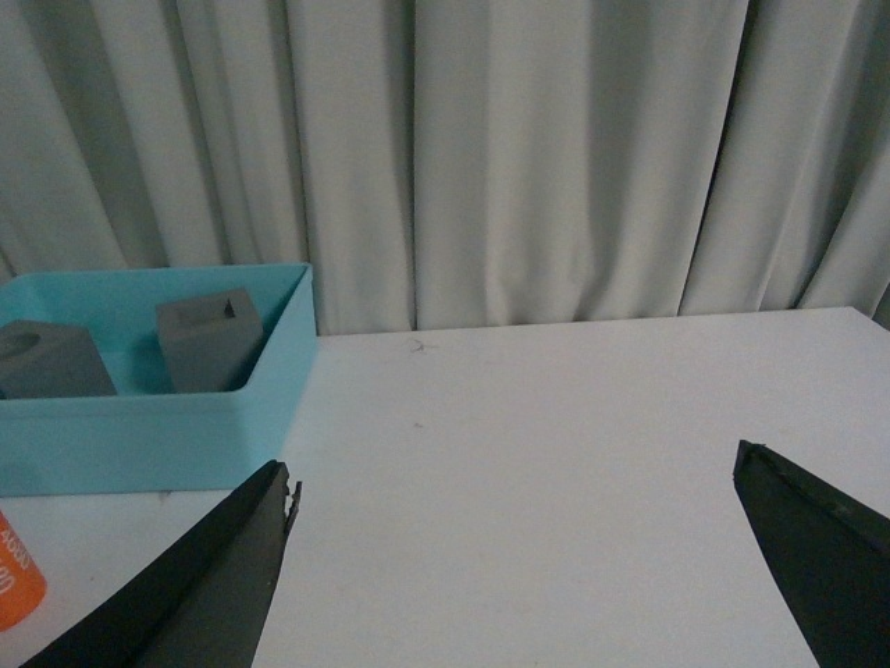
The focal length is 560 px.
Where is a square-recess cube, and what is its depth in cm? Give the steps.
Pixel: (209, 334)
Edges: (165, 353), (263, 333)
Size in the image = √((263 − 165)² + (353 − 333)²) = 100 px
Real size ≈ 8.7 cm
Depth = focal length × real size ÷ size in the image = 560 × 8.7 ÷ 100 = 48.7 cm
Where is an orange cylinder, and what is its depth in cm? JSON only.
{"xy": [22, 585], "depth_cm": 35.5}
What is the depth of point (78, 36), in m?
0.492
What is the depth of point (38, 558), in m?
0.403
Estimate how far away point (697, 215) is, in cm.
59.5
